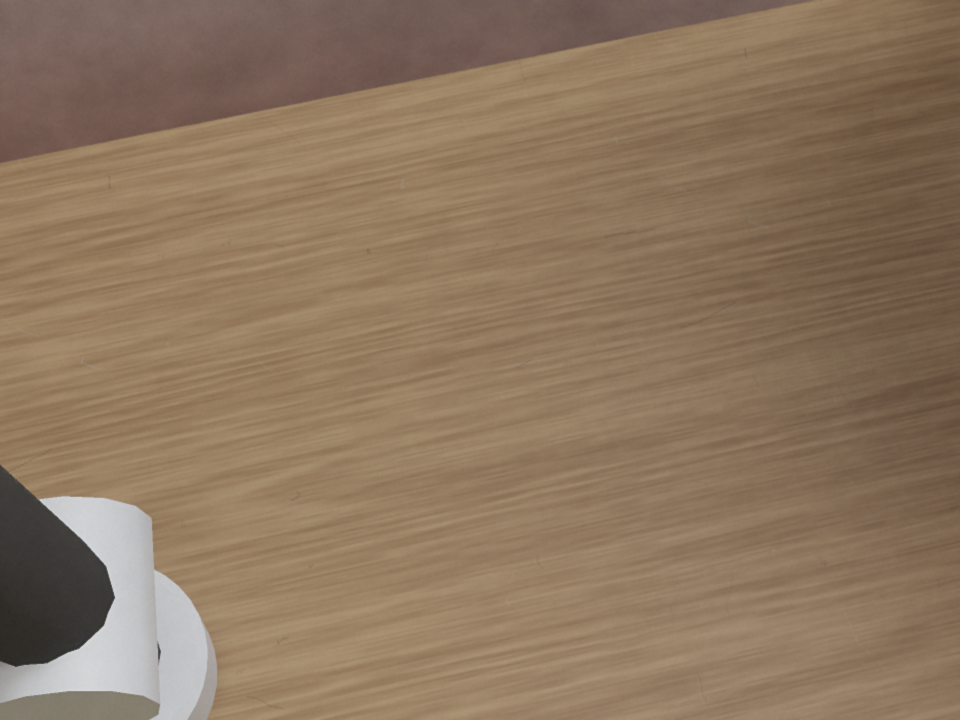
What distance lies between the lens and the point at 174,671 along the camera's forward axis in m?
0.685

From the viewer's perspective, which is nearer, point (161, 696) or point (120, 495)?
point (161, 696)

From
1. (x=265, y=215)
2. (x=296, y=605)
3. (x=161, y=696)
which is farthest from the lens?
(x=265, y=215)

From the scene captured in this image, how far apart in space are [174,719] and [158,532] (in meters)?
0.096

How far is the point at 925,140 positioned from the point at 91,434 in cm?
40.6

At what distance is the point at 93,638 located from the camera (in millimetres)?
606

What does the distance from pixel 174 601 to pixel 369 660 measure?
8.4 centimetres

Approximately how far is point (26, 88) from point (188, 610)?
372 mm

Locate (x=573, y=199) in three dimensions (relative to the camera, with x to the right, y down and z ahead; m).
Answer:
(0.043, -0.074, 0.813)

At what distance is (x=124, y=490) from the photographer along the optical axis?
2.475 feet

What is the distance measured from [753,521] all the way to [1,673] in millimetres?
318

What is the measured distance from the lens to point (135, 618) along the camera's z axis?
2.036 feet

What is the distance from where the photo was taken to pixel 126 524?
2.078ft

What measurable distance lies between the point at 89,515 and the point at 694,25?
0.398 m

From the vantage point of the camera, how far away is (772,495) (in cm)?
75.2

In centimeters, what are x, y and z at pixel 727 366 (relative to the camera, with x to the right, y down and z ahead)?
(10.9, 0.3, 77.7)

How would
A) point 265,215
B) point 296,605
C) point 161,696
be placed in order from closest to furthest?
point 161,696 < point 296,605 < point 265,215

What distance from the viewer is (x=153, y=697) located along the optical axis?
0.619 metres

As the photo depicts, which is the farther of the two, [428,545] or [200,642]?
[428,545]

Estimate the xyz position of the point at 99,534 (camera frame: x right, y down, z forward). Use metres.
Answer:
(-0.135, 0.062, 0.623)

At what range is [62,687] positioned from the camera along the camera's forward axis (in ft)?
1.951

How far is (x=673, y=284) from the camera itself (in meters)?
0.794
